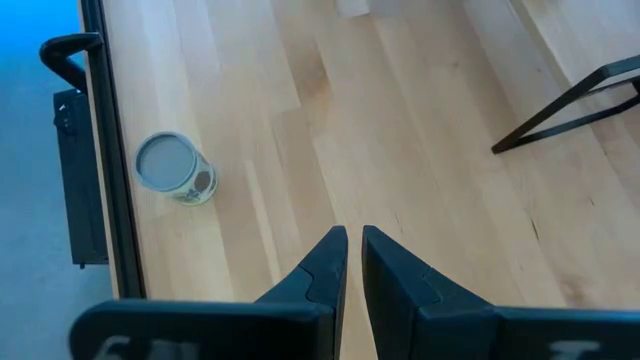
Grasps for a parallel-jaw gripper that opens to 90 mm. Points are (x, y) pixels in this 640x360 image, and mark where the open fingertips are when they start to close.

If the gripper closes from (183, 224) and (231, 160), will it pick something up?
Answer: No

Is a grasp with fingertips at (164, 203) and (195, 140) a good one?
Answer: Yes

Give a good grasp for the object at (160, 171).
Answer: [[152, 201], [202, 141]]

